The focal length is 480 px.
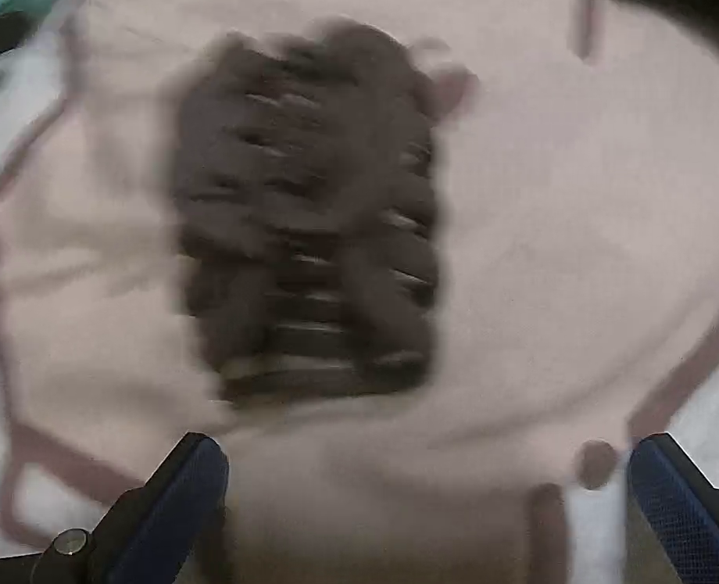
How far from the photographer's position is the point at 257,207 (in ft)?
0.355

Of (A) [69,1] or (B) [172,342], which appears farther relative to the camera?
(A) [69,1]

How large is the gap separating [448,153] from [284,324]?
0.053 m

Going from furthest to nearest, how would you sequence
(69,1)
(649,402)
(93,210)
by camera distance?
(69,1) → (93,210) → (649,402)

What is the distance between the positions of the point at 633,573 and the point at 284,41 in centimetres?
15.9

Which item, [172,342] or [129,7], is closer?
[172,342]

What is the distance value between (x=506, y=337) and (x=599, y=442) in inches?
1.20

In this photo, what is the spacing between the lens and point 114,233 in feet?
0.375

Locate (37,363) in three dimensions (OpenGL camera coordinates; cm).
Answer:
(-9.0, -1.9, -11.0)

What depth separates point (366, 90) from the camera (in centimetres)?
11.0

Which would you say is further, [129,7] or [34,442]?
[129,7]

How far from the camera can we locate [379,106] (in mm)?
109

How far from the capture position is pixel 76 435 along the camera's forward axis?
0.346 feet

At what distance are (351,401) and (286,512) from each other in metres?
0.029

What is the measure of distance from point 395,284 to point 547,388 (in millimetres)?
38

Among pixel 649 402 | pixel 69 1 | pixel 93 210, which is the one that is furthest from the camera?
pixel 69 1

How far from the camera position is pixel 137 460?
103 mm

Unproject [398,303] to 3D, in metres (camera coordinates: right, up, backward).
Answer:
(0.008, -0.002, -0.100)

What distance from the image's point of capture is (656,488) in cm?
7.7

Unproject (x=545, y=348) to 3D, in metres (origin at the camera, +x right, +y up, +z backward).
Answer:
(0.038, -0.012, -0.094)

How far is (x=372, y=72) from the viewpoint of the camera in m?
0.111

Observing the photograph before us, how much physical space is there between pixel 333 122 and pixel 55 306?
0.288 feet

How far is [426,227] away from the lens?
0.339 ft
